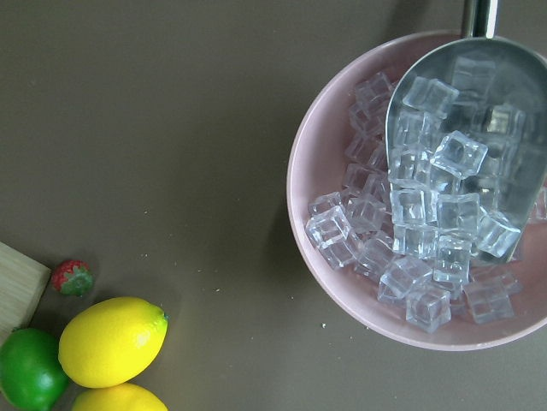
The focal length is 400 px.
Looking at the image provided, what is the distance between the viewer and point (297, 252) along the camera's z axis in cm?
35.2

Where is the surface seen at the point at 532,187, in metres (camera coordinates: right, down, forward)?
(0.159, -0.011, 0.244)

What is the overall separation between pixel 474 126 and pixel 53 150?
36.6 cm

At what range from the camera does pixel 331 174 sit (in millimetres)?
325

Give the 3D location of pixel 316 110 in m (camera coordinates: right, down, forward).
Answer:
(0.028, -0.062, 0.259)

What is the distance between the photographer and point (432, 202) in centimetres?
25.7

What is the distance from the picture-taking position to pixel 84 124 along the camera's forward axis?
0.379m

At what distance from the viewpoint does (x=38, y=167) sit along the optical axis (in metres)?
0.382

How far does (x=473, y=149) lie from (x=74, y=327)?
322mm

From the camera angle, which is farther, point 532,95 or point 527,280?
point 527,280

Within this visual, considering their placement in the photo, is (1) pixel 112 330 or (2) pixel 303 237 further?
(1) pixel 112 330

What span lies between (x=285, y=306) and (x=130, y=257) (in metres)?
0.151

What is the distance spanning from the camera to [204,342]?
1.174 ft

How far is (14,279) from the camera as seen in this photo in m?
0.365

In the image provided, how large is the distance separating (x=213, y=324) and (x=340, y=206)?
161 mm

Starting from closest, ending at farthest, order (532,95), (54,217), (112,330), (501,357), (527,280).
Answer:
(532,95) < (527,280) < (112,330) < (501,357) < (54,217)

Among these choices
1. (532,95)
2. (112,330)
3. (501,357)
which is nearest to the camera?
(532,95)

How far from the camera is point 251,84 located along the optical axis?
1.190 ft

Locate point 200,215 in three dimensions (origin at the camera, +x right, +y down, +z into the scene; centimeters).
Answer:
(-6.8, 1.0, 36.3)

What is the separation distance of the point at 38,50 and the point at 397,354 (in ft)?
1.447

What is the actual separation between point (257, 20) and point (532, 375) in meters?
0.389

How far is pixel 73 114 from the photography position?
0.380 meters

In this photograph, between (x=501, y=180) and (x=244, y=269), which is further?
(x=244, y=269)
